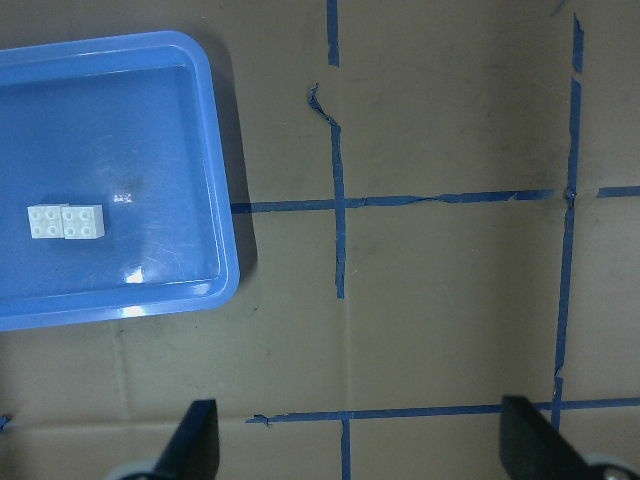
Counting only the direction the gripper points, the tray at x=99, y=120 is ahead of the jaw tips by 318 millimetres.
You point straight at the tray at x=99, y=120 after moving 234 millimetres to the left and 142 millimetres up.
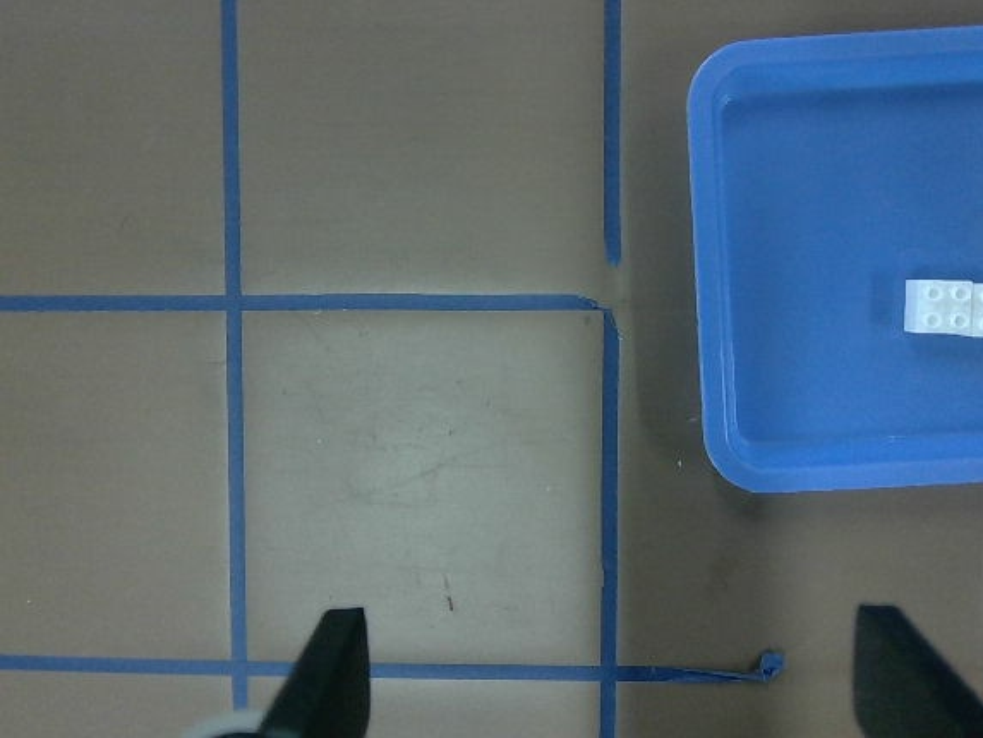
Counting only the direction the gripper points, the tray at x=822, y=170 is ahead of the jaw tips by 348 millimetres.
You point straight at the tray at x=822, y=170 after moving 151 millimetres to the right and 117 millimetres up.
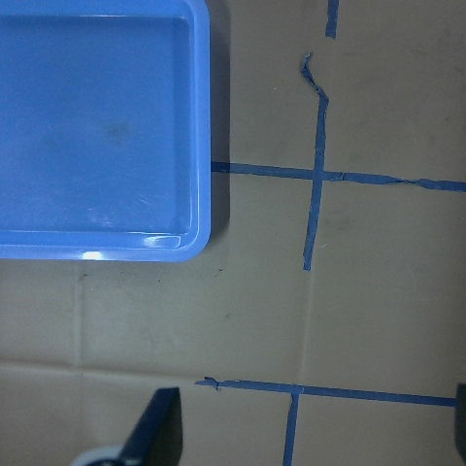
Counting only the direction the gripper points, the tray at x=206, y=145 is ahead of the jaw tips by 286 millimetres.
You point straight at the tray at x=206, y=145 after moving 86 millimetres to the left and 111 millimetres up.
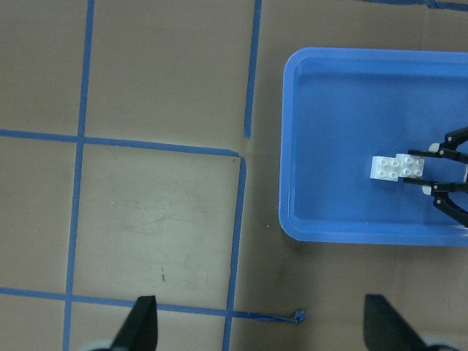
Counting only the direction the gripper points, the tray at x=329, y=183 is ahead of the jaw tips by 336 millimetres.
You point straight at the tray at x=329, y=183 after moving 121 millimetres to the right and 11 millimetres up.
